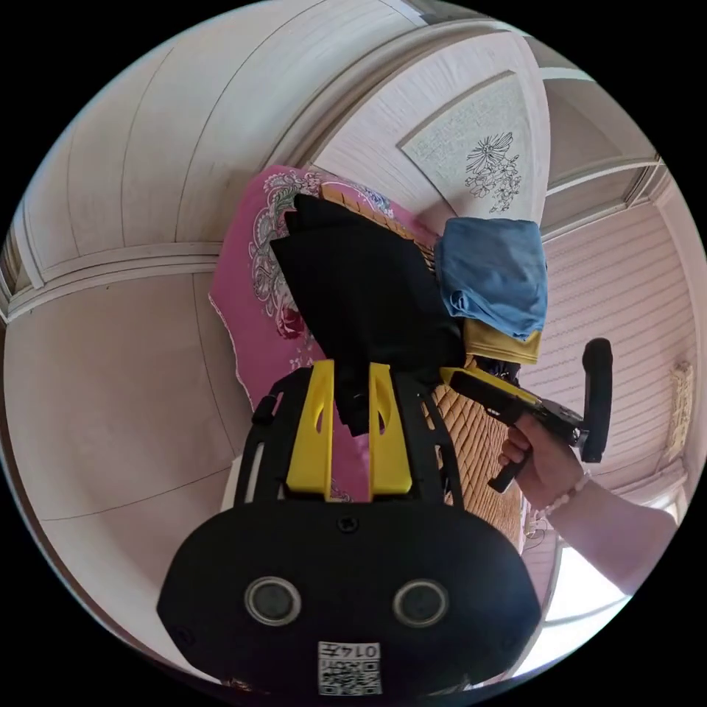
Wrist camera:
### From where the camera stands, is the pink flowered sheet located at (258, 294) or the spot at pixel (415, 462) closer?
the spot at pixel (415, 462)

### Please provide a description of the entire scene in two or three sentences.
A fisheye view shows a black gripper with yellow jaws positioned over a black cloth item, which lies on a pink floral sheet and a brown woven mat. Blue and yellow cloth items are stacked beside it, and a person's hand holds a second gripper device on the right. The surrounding room has pale walls, a light-coloured panel with a floral design, and a bright area at the lower right.

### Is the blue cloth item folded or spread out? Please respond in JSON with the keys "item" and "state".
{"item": "blue cloth item", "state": "folded"}

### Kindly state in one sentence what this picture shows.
The picture shows two black-and-yellow gripper devices, one of them held by a visible hand, being used near cloth items on a surface covered by a pink floral sheet and a woven mat.

